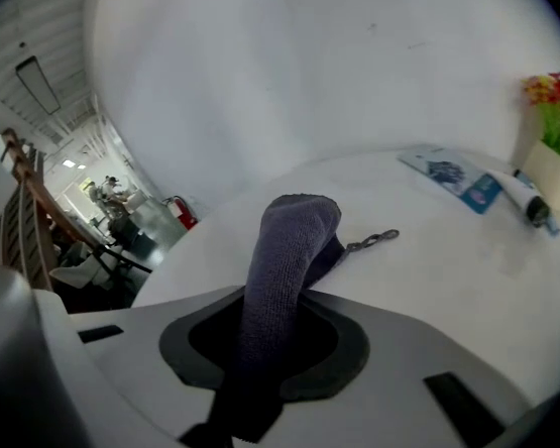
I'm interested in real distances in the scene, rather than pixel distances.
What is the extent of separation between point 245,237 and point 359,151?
28.8cm

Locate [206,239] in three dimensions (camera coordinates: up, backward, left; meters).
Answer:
(-0.024, -0.205, 0.106)

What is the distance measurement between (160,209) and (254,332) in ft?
10.36

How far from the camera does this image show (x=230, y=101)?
13.14 inches

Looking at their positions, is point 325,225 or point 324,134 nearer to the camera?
point 325,225

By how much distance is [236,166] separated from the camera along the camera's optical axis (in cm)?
52.5

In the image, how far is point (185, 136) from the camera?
550mm

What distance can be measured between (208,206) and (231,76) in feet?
2.62

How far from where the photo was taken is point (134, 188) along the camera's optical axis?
2.63 meters

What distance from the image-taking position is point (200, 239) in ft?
0.69

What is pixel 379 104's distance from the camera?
201 mm

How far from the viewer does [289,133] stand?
0.34m

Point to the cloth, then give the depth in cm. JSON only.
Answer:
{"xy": [288, 245], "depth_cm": 9.8}

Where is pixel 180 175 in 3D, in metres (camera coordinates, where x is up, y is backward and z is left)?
(0.321, -0.856, 0.660)

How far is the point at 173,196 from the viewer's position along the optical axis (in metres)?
1.27

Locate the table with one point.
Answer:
(447, 260)

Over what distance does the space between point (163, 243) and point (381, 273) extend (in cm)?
231.6

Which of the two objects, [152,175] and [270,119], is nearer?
[270,119]

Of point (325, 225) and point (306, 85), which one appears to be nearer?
point (325, 225)
